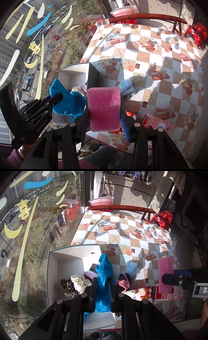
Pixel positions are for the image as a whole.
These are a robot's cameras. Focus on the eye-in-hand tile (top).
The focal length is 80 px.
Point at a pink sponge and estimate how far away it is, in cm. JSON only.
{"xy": [104, 108], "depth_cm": 11.0}
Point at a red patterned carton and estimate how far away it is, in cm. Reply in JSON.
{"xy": [158, 123], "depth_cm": 14.3}
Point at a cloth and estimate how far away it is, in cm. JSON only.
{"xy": [67, 101], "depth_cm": 19.0}
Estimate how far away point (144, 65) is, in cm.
33.2
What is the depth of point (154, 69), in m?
0.309
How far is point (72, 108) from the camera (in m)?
0.195
